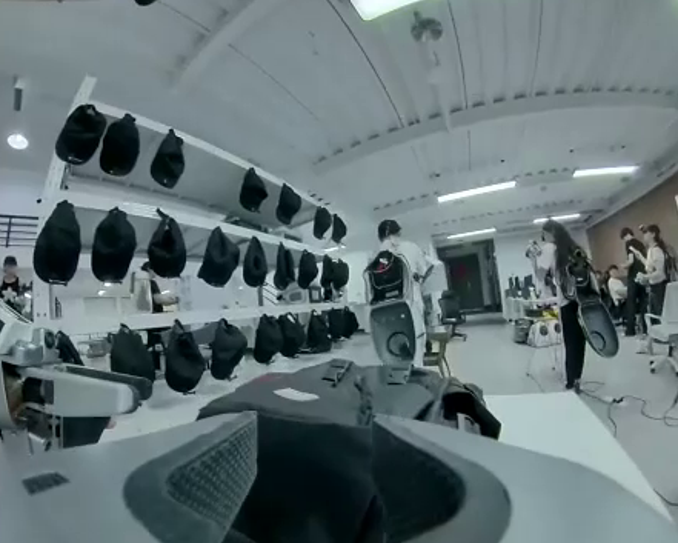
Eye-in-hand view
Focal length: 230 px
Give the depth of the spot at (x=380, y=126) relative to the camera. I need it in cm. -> 242.3 centimeters.
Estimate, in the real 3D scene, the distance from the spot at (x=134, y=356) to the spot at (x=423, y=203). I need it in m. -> 4.610 meters.
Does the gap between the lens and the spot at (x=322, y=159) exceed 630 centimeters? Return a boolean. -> False
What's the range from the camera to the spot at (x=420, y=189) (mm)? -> 4006 millimeters.
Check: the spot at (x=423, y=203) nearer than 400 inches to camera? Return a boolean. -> True
